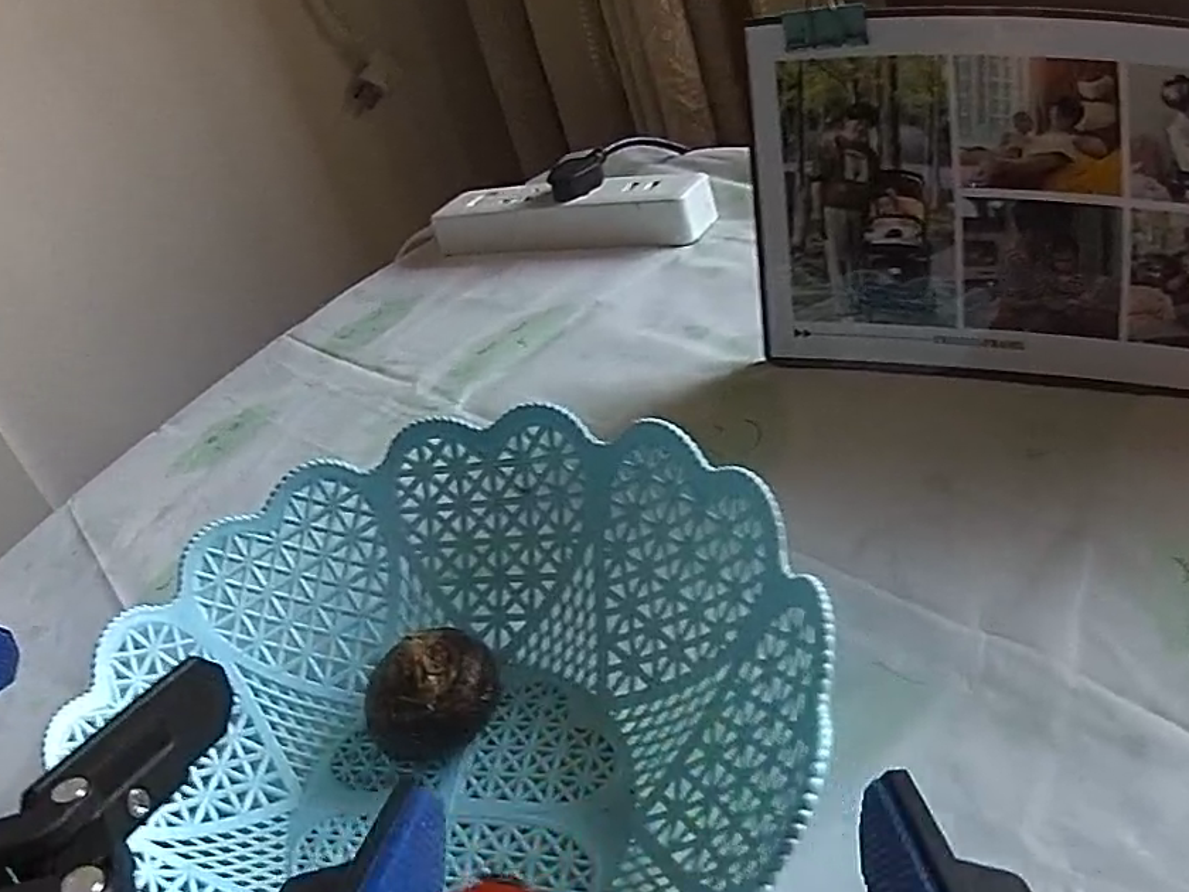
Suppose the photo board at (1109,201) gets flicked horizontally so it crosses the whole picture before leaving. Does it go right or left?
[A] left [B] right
[A] left
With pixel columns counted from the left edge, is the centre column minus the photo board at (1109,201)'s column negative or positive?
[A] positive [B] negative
[B] negative
